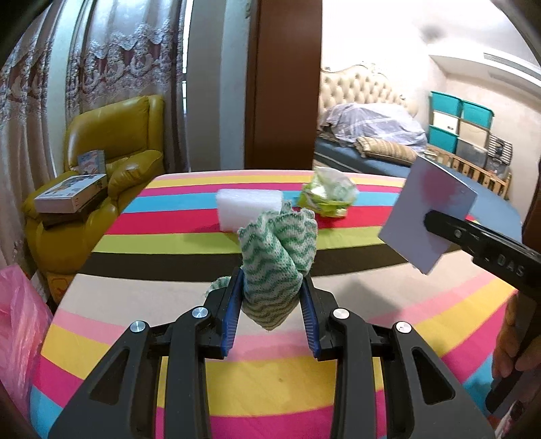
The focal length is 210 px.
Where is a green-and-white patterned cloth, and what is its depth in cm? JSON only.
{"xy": [277, 244], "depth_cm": 9.3}
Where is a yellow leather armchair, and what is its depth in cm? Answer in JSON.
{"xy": [126, 128], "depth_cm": 101.1}
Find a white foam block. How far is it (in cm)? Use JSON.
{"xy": [239, 206], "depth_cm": 24.5}
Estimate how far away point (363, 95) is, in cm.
184.0
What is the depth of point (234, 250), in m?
0.243
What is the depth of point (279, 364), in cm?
13.2
